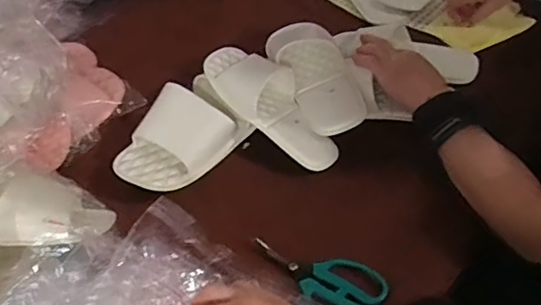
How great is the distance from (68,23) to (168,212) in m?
0.538

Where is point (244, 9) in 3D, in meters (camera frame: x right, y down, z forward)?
(-0.046, -0.251, 0.927)

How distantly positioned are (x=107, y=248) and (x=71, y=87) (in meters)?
0.358

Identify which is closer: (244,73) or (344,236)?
(344,236)

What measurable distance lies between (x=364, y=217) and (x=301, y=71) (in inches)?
10.15

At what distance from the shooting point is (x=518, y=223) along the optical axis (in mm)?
595

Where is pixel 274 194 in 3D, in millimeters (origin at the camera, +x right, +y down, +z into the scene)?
(5, 52, 657)

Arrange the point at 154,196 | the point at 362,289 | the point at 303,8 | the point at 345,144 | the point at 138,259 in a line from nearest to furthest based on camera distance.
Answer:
the point at 138,259 < the point at 362,289 < the point at 154,196 < the point at 345,144 < the point at 303,8

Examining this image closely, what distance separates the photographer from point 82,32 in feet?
3.005

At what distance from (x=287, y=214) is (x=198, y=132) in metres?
0.156

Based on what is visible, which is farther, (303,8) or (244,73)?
(303,8)

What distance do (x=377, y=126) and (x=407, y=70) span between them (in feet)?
0.285

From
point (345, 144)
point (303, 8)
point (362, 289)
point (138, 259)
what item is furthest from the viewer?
point (303, 8)

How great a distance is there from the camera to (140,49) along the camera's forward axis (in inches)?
35.16

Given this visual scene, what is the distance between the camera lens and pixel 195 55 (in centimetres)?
87.2

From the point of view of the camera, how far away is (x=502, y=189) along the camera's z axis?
604 mm

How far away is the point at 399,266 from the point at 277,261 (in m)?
0.138

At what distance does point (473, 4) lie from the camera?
0.885 meters

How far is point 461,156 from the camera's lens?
0.645m

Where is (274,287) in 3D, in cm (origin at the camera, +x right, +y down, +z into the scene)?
(0.4, 14.0, 54.9)

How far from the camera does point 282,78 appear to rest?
0.745 m

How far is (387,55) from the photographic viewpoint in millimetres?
748
